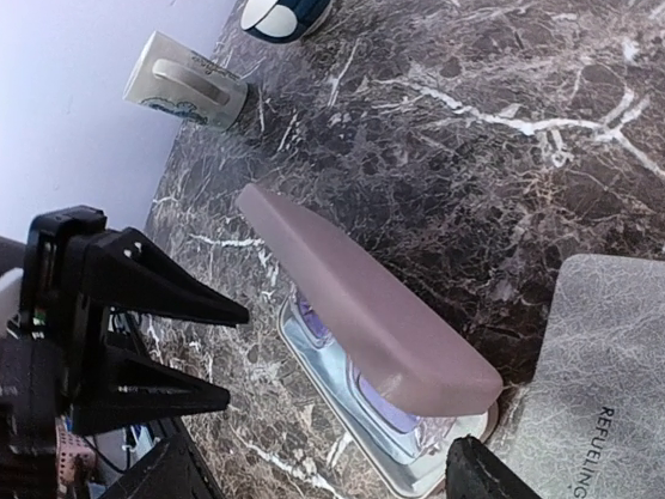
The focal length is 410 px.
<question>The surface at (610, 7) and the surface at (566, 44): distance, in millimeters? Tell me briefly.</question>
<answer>The distance of the surface at (610, 7) from the surface at (566, 44) is about 36 mm.</answer>
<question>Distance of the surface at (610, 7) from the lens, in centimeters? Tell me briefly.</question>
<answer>The distance between the lens and the surface at (610, 7) is 15.8 cm.</answer>
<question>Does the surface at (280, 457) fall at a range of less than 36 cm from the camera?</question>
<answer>Yes.</answer>
